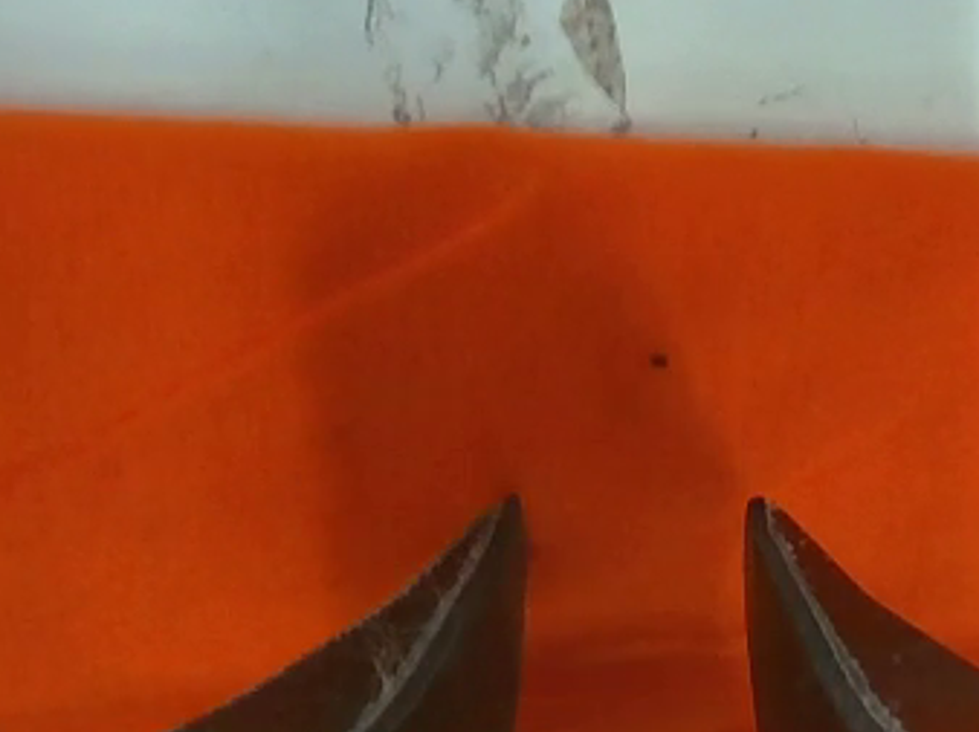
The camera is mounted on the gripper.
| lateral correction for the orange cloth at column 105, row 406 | left |
